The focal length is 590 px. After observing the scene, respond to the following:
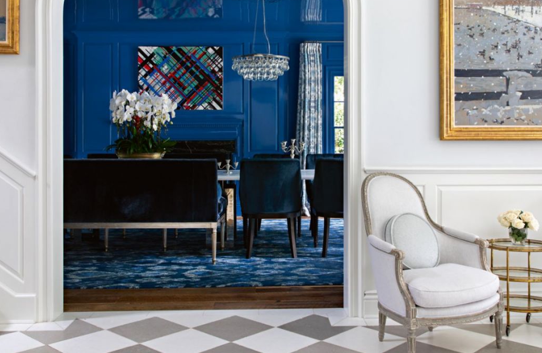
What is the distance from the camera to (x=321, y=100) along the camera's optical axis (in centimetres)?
818

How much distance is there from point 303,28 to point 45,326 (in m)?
5.39

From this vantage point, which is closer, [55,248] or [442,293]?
[442,293]

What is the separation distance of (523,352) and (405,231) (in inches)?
33.2

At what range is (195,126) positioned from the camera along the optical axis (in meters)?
8.04

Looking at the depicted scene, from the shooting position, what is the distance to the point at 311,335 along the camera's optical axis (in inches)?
132

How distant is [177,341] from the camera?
3.28m

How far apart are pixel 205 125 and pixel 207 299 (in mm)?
4291

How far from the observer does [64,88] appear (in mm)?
8092

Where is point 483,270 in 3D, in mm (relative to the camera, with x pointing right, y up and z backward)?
(1108, -491, -3072)

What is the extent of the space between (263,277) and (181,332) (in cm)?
134

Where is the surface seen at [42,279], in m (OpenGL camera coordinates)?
(-1.37, -0.62, -3.63)

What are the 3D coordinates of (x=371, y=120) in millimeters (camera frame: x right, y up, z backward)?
(622, 348, -3611)

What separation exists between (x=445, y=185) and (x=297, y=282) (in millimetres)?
1452

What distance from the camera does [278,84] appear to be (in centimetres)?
813

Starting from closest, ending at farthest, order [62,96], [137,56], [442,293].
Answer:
1. [442,293]
2. [62,96]
3. [137,56]

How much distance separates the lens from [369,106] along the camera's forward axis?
11.8 ft

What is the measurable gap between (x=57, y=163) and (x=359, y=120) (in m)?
1.88

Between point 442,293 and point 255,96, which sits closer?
point 442,293

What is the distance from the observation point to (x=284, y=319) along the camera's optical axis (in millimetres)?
3637

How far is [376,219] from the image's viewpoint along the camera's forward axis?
3361 millimetres

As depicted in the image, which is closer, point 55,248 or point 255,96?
point 55,248

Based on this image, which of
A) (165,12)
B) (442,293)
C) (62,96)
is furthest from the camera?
(165,12)
